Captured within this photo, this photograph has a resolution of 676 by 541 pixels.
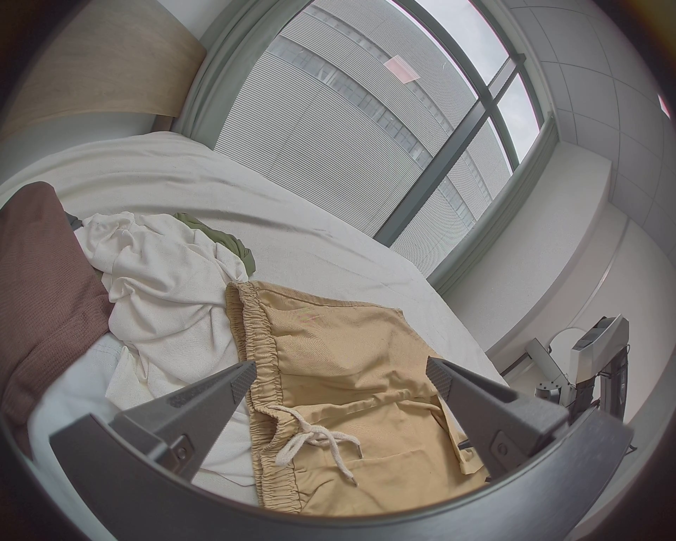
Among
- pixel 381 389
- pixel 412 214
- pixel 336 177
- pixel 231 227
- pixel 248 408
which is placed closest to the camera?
pixel 248 408

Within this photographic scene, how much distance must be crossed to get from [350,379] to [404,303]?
0.48m

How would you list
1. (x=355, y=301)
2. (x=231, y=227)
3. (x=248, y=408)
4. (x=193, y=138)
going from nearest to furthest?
(x=248, y=408)
(x=231, y=227)
(x=355, y=301)
(x=193, y=138)

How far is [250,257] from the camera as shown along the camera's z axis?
0.929ft

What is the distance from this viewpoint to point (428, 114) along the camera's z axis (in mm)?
997

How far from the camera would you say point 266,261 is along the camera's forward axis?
340 mm

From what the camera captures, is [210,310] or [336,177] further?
[336,177]

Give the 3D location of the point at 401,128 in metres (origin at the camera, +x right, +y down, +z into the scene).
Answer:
(0.437, -0.986, 1.028)

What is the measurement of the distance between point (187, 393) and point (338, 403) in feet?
0.59

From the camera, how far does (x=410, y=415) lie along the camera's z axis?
0.24 m

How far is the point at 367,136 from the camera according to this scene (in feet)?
3.35

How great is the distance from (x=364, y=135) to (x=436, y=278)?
1409mm

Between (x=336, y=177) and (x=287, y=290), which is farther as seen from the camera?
(x=336, y=177)

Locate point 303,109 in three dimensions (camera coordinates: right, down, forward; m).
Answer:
(-0.201, -0.935, 0.834)

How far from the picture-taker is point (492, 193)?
54.97 inches

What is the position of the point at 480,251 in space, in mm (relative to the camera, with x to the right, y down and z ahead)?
(1473, -200, 1599)

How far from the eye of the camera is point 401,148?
1.12 meters

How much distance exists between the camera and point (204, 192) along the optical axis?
1.230 ft

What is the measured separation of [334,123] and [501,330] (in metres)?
2.21

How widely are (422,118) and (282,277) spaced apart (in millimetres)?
1480

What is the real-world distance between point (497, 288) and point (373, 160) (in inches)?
66.03

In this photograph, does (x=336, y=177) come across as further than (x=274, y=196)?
Yes

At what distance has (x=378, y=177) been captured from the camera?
121.3 centimetres
